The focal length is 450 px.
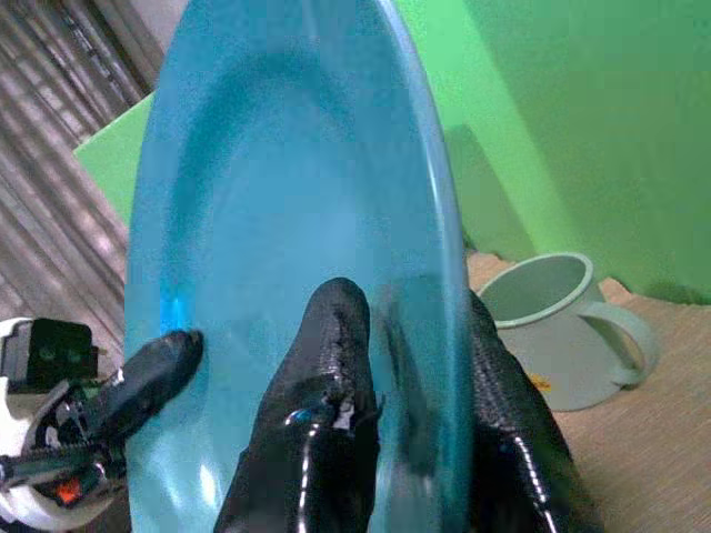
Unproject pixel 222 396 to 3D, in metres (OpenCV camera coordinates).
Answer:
(-0.056, 0.057, 0.190)

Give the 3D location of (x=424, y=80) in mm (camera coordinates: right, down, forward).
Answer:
(10, -26, 64)

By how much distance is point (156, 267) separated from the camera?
22.7 centimetres

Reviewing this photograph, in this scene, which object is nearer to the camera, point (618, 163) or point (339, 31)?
point (339, 31)

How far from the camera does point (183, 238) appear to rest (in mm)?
215

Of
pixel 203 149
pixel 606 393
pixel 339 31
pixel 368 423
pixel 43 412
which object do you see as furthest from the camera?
pixel 606 393

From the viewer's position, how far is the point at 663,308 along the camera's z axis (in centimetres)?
33.1

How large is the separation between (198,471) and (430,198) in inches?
7.17

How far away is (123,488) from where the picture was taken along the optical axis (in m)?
0.242

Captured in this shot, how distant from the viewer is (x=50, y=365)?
25.3 centimetres

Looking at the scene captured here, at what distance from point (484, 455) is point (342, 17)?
0.081 metres

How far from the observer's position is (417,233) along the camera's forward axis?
6.6 centimetres

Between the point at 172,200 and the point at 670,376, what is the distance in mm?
309

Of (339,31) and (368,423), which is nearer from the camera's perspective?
(368,423)

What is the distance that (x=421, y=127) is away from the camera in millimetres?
62

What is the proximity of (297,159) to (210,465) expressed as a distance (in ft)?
0.445

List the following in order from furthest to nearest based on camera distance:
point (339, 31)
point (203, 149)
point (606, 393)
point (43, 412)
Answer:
point (606, 393)
point (43, 412)
point (203, 149)
point (339, 31)

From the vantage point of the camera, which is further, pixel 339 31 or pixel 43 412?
pixel 43 412

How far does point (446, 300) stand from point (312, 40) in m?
0.078

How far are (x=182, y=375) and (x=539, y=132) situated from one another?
1.017 feet

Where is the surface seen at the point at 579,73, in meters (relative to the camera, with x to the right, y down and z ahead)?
(0.141, -0.119, 0.281)

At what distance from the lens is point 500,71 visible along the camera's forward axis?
35.0cm

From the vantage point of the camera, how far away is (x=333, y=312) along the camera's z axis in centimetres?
7.9
